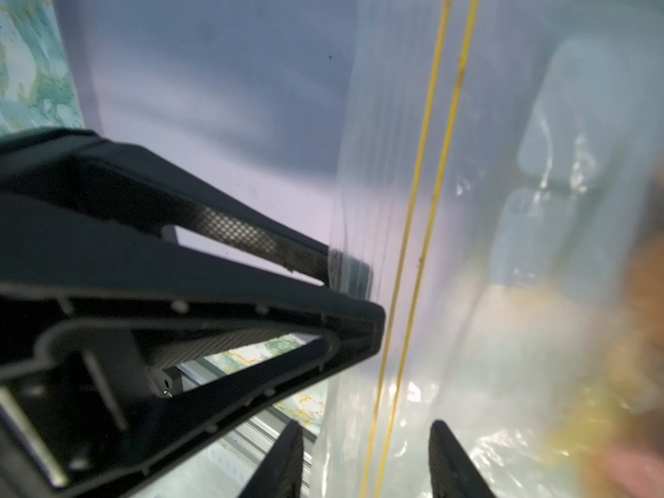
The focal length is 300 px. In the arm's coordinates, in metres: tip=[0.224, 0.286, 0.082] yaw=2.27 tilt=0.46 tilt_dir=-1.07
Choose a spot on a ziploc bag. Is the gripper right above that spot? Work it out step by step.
Ziploc bag: at (556, 324)
Going straight down, the gripper lands at: (418, 326)
Gap right in the image ~ 0.055 m
Gap up in the image ~ 0.016 m
Image right, in the arm's axes = (cos(yaw), sin(yaw)) = (cos(2.27), sin(2.27)) = (-0.644, 0.765)
Image up, in the arm's axes = (-sin(yaw), cos(yaw)) = (-0.765, -0.644)
Move = gap right * image right + gap up * image up = 0.055 * (-0.644, 0.765) + 0.016 * (-0.765, -0.644) = (-0.048, 0.032) m
Goal = tip + move = (0.224, 0.286) + (-0.048, 0.032) = (0.176, 0.318) m
Length of the move = sqrt((-0.048)**2 + 0.032**2) = 0.058 m
Lined up (within 0.02 m)? 0.058 >= 0.02, so no
